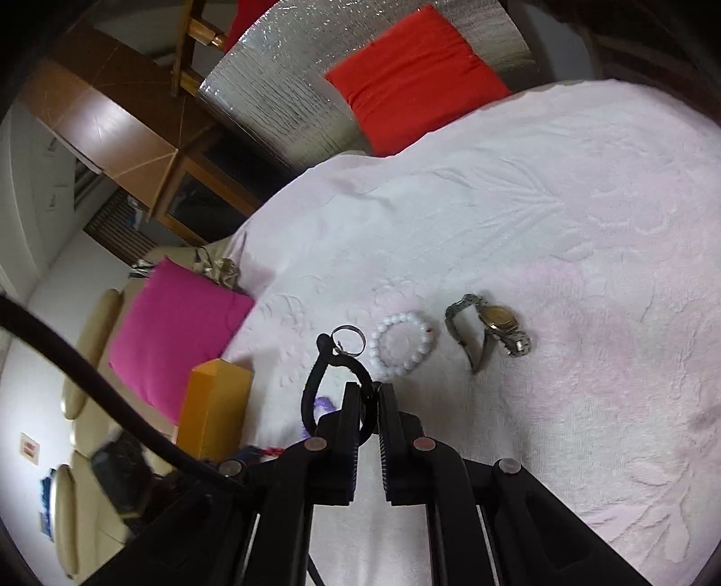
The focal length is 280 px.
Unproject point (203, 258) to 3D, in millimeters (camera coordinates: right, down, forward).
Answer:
(-557, -203, 821)

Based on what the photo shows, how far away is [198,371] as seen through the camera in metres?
0.505

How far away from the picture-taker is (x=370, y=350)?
28.3cm

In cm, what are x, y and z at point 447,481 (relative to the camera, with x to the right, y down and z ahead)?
(2.2, 4.3, 6.1)

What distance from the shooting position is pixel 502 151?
0.295 metres

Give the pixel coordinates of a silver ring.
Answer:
[348,340]

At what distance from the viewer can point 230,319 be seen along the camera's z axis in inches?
23.65

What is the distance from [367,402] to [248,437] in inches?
12.52

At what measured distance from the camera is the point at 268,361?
0.414 meters

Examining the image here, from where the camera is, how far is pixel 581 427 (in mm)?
123

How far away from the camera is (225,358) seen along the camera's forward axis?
1.831 ft

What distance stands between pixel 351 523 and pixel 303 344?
241 mm

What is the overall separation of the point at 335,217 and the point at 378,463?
0.433 m

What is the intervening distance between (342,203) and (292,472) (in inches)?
19.44

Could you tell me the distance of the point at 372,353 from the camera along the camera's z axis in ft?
0.912

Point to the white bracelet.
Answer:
[400, 345]

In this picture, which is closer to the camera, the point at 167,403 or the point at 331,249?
the point at 331,249

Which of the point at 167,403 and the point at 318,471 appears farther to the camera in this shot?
the point at 167,403

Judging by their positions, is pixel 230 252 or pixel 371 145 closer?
pixel 371 145
